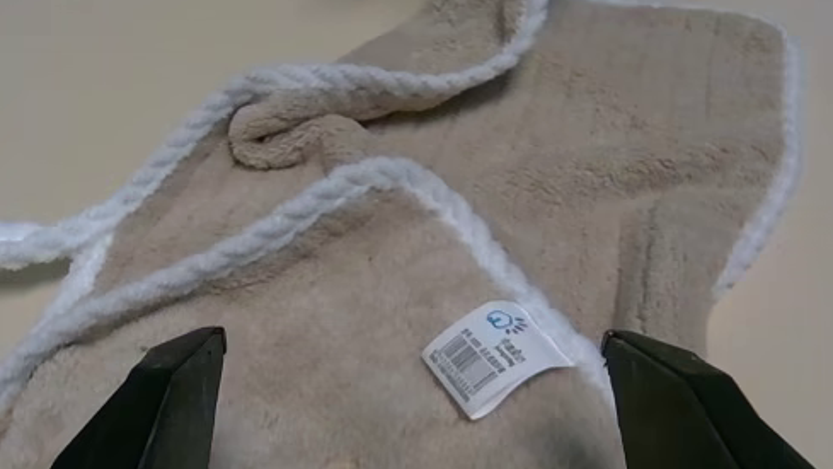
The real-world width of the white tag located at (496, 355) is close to 3 cm.
